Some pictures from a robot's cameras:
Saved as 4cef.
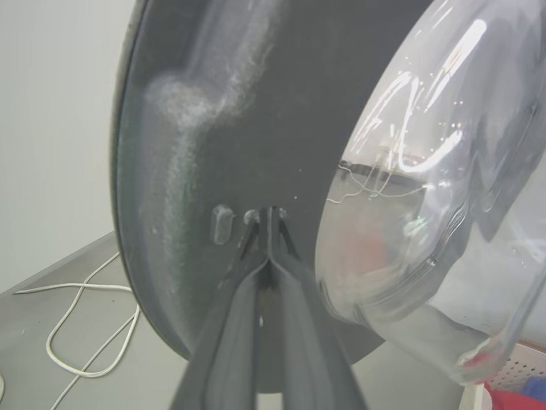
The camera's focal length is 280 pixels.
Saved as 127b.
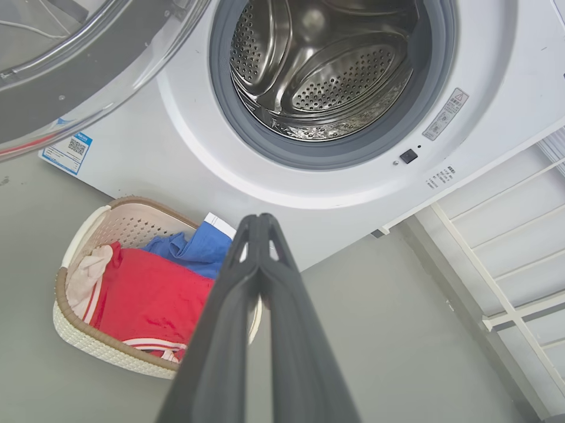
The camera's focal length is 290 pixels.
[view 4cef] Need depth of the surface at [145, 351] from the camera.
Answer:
62.2 centimetres
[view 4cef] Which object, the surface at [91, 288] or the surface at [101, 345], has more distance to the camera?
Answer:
the surface at [91, 288]
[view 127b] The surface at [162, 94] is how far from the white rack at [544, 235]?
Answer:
196.9 centimetres
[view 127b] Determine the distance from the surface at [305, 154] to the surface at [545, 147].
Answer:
168.5 centimetres
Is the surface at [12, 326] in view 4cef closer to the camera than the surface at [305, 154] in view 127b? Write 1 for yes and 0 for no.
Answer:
0
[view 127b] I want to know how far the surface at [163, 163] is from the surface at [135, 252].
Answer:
16.6 centimetres
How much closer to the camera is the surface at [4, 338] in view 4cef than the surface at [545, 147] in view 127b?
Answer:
85.1 centimetres
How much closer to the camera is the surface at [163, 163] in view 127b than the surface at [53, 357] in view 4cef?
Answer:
9.9 centimetres
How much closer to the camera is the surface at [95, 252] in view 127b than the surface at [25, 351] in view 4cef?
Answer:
14.2 centimetres
